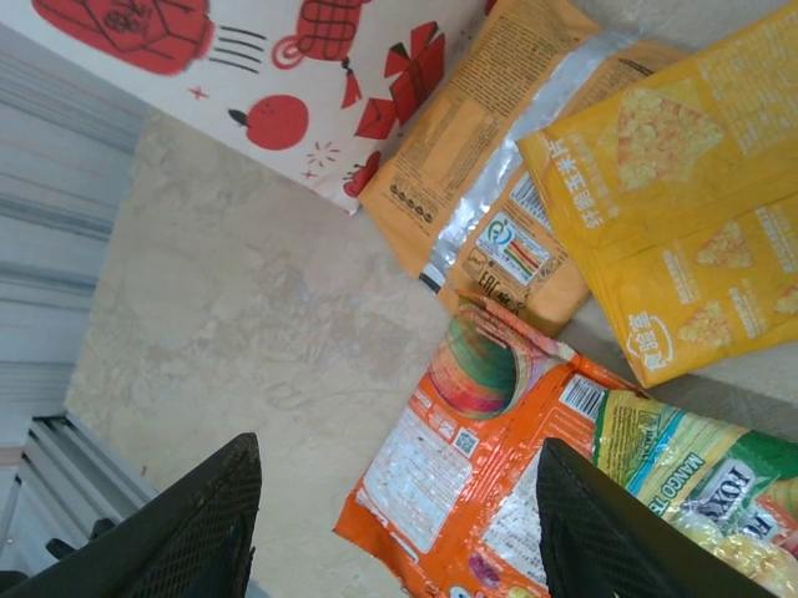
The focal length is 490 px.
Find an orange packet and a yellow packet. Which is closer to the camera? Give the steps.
Orange packet: at (442, 507), depth: about 25.8 cm
Yellow packet: at (666, 183), depth: about 21.6 cm
Comparison: 21.6 < 25.8
Closer to the camera: yellow packet
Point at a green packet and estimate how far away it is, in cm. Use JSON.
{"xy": [716, 479], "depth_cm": 19.1}
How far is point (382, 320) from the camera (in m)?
0.331
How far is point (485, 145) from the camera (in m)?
0.267
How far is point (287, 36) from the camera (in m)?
0.231
